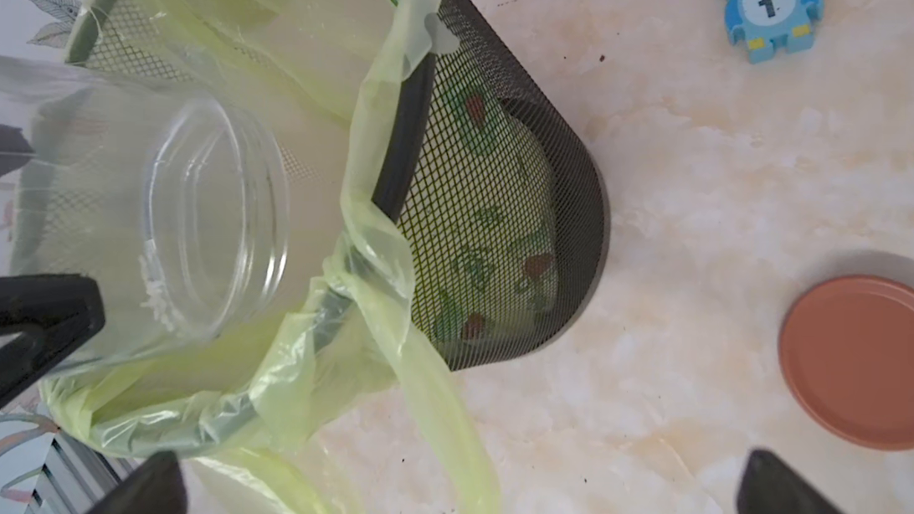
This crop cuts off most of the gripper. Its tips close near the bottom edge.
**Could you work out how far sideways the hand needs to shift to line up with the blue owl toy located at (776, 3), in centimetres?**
right 20 cm

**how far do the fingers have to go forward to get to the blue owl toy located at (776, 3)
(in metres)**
0.30 m

